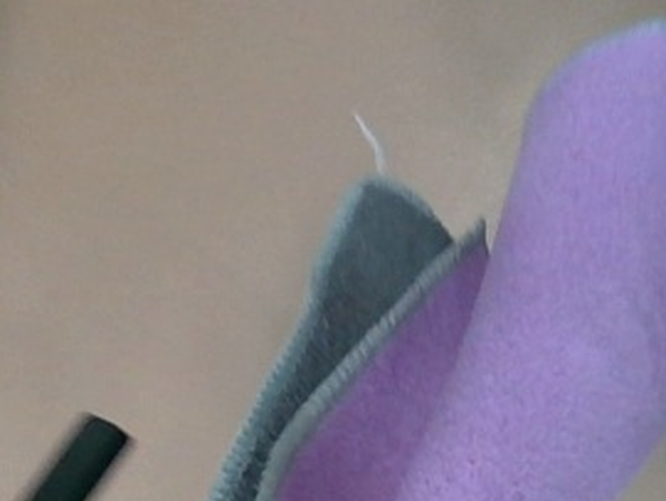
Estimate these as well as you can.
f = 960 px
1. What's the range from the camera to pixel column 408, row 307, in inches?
Roughly 7.2 inches.
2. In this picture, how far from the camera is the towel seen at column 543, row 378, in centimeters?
17.1 centimeters or so.
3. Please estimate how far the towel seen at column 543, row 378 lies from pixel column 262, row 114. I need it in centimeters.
It comes to 39.3 centimeters.
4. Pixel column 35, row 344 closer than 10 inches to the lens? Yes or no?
No.
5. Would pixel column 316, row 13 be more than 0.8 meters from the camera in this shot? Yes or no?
No.
